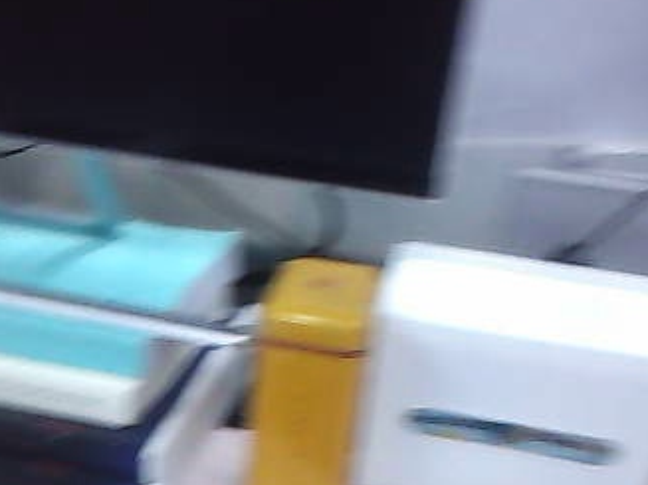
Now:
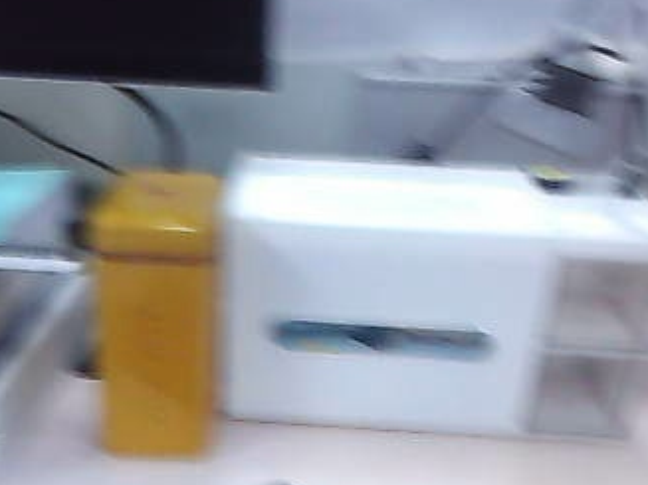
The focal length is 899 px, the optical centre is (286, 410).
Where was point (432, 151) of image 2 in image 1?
[587, 246]
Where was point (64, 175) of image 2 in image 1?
[237, 236]
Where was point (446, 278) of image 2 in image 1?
[581, 388]
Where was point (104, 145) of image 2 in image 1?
[277, 207]
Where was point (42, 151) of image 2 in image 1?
[221, 208]
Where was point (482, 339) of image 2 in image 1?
[609, 446]
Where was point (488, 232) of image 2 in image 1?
[626, 352]
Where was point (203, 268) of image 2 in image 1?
[352, 359]
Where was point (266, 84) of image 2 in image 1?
[431, 193]
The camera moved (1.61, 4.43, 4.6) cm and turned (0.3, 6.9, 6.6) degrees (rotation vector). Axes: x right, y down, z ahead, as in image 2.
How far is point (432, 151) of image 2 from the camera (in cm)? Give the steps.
Match in image 1: (587, 246)
Lens distortion: small
Corrected for the turn = (587, 246) rotated by (-0.3, -6.9, -6.6) degrees = (451, 229)
Parallax in y = 229 - 151 = 78 px
Pixels from centre = 229 - 410 = -181 px
Depth = (focal length * move down - pixels from centre * move ahead) / parallax = (899 * 4.43 - (-181) * 4.6) / 78 = (3982.57 - (-832.6)) / 78 = 4815.17 / 78 = 61.7 cm
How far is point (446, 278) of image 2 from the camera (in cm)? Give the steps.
Match in image 1: (581, 388)
Lens distortion: small
Corrected for the turn = (581, 388) rotated by (-0.3, -6.9, -6.6) degrees = (461, 367)
Parallax in y = 367 - 278 = 89 px
Pixels from centre = 367 - 410 = -43 px
Depth = (focal length * move down - pixels from centre * move ahead) / parallax = (899 * 4.43 - (-43) * 4.6) / 89 = (3982.57 - (-197.8)) / 89 = 4180.37 / 89 = 47.0 cm
